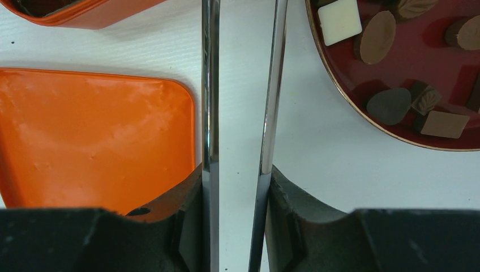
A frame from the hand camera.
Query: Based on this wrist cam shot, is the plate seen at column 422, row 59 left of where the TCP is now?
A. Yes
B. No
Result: B
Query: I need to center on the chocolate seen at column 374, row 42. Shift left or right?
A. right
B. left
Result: A
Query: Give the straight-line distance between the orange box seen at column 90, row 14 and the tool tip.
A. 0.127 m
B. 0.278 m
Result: A
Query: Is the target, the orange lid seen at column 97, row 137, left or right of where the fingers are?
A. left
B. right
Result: A
